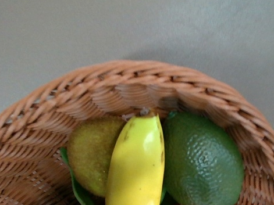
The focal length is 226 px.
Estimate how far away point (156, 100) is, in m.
0.171
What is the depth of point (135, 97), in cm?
16.9
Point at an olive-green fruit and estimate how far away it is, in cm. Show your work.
Position in the image: (92, 156)
Opposite edges: (82, 185), (101, 117)
Apparent size = sqrt((101 - 82)^2 + (185 - 117)^2) = 71 px
Actual size ≈ 5.3 cm
Distance = focal length * actual size / apparent size = 226 * 5.3 / 71 = 16.9 cm
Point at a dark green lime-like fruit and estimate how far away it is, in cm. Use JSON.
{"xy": [202, 161], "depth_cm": 15.1}
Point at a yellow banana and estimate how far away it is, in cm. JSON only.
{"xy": [135, 196], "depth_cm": 13.8}
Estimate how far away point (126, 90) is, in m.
0.157
